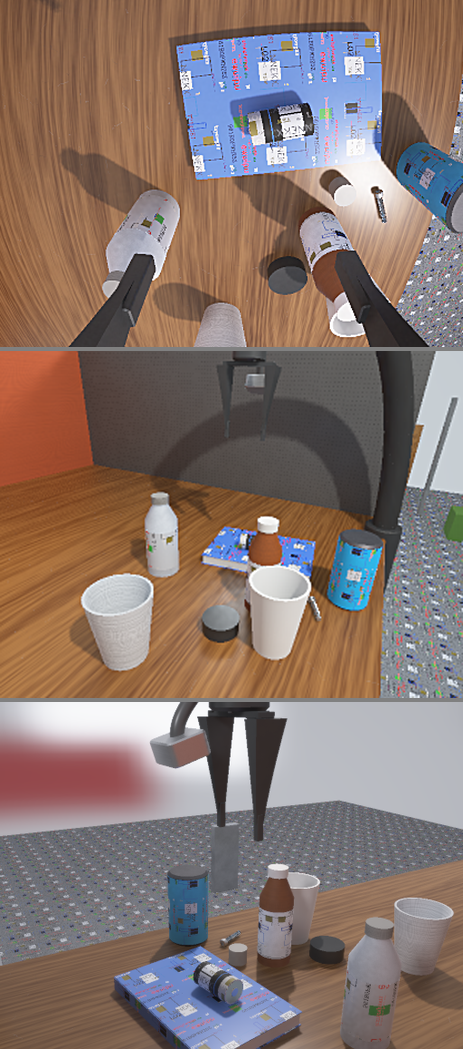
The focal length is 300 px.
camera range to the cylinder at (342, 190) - 0.326 meters
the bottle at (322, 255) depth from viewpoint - 0.280 meters
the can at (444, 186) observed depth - 0.238 meters
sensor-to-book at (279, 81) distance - 0.285 meters
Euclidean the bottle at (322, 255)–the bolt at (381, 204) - 0.130 meters
